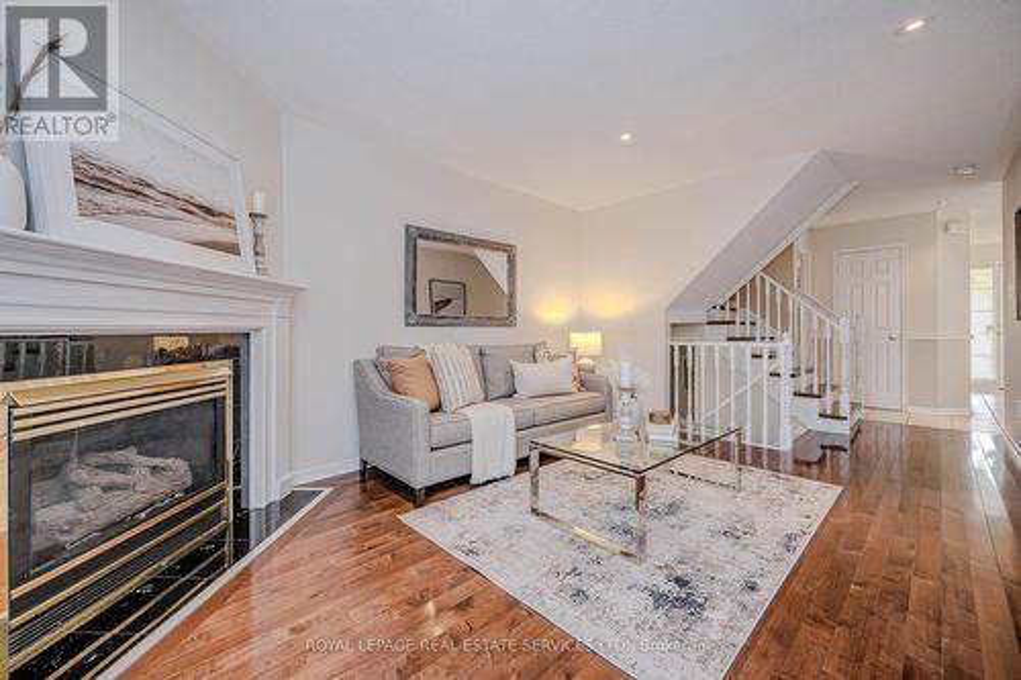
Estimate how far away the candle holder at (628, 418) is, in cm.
238.1
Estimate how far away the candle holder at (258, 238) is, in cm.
237.9
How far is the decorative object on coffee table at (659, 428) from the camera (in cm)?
244.7
